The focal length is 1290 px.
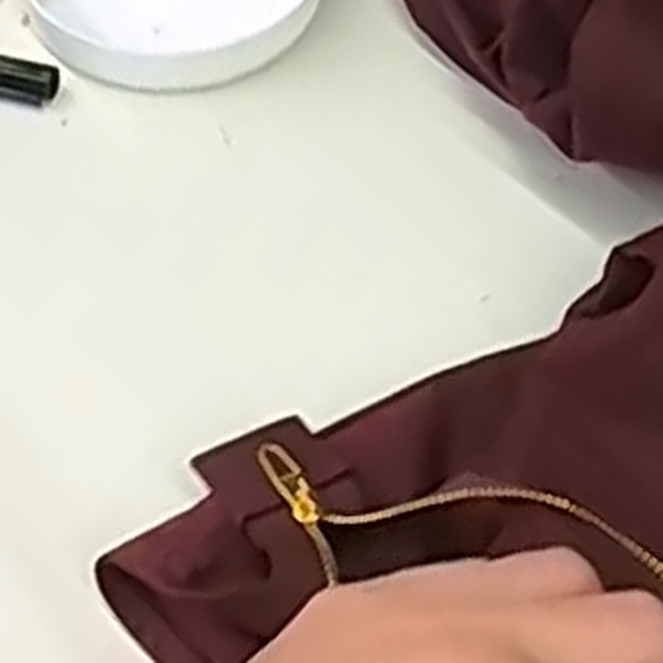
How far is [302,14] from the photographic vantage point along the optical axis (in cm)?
46.4

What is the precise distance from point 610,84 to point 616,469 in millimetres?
111

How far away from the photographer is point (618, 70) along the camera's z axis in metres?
0.38

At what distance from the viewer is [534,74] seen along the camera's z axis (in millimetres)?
415

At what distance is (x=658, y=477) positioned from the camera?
1.177ft

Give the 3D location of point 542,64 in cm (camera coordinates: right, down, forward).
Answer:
(6.5, -8.3, 41.3)

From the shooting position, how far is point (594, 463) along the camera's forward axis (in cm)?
36.1

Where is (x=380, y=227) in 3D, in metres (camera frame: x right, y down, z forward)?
(0.018, -0.038, 0.484)

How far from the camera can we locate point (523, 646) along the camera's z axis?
0.26 m

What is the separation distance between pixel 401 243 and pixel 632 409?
0.483 ft

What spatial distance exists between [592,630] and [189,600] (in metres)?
0.10

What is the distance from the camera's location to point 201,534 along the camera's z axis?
0.33 m

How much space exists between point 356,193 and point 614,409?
0.16 m

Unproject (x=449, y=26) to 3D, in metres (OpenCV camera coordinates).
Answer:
(0.040, -0.104, 0.450)

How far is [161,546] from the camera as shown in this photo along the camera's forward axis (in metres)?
0.33

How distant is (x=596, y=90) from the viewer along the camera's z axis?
0.39 metres
